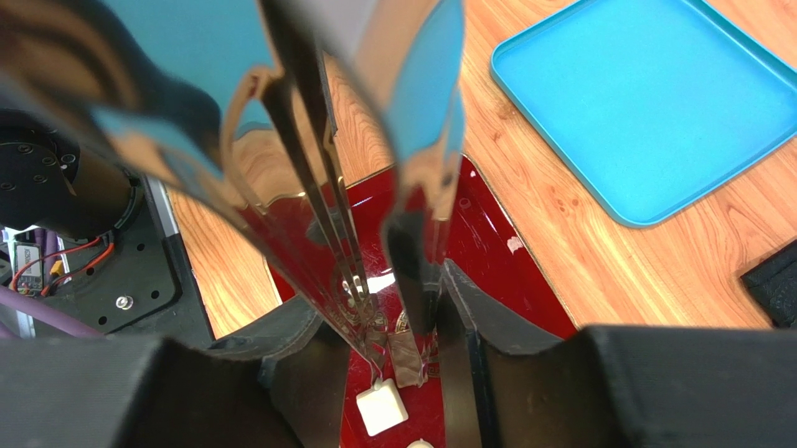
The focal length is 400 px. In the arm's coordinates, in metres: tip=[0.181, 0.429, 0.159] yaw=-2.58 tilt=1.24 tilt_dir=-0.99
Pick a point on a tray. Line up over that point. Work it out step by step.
Tray: pixel (651, 92)
Where the gripper would land: (405, 318)
Error right in the picture ~ 0.199 m
Error up in the picture ~ 0.172 m
Picture right, in the arm's axes = (cos(yaw), sin(yaw)) = (cos(-2.58), sin(-2.58)) = (-0.846, -0.533)
Picture up, in the arm's axes = (-sin(yaw), cos(yaw)) = (0.533, -0.846)
Move = error right * picture right + error up * picture up = 0.199 * (-0.846, -0.533) + 0.172 * (0.533, -0.846) = (-0.077, -0.252) m
New position = tip + move = (0.181, 0.429) + (-0.077, -0.252) = (0.104, 0.177) m
Length of the move = sqrt((-0.077)**2 + (-0.252)**2) = 0.264 m
Lined up before moving (within 0.02 m)? 0.264 >= 0.02, so no
